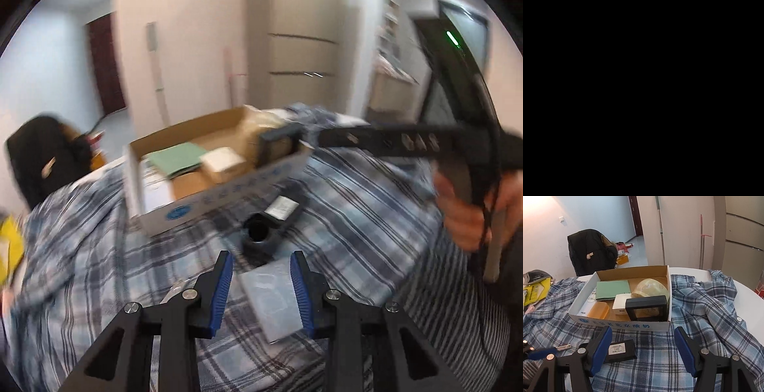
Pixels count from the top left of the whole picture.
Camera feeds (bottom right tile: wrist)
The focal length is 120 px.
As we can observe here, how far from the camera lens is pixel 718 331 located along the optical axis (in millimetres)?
172

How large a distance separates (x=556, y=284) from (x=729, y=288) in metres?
0.66

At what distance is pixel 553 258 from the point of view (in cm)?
135.4

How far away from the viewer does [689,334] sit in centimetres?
20.1

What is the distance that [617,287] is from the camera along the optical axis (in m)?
0.32

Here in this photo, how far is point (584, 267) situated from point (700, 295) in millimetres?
1499

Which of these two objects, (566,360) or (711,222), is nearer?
(566,360)

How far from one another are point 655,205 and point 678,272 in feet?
4.10

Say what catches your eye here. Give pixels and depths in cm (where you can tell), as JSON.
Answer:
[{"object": "flat green folder", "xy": [612, 290], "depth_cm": 31.2}, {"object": "pale cream dome-shaped shell", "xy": [652, 287], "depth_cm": 21.2}, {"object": "translucent amber plastic case", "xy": [599, 310], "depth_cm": 25.8}, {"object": "yellow packet", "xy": [536, 290]}, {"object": "round white tabletop", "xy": [757, 310]}, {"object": "white label", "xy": [620, 350], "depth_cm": 18.0}]

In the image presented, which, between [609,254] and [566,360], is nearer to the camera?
[566,360]

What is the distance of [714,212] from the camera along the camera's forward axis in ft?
2.96

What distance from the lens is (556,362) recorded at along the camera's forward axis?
0.177 feet

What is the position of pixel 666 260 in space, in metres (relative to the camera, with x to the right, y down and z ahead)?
(0.320, -0.471, 1.555)

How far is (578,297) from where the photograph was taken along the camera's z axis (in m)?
0.28

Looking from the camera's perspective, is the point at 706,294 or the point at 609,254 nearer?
the point at 706,294

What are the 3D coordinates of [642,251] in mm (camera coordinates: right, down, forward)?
(-23, -1007, 2648)

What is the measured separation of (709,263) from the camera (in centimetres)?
135.5

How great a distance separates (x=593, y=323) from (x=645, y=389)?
0.17 m
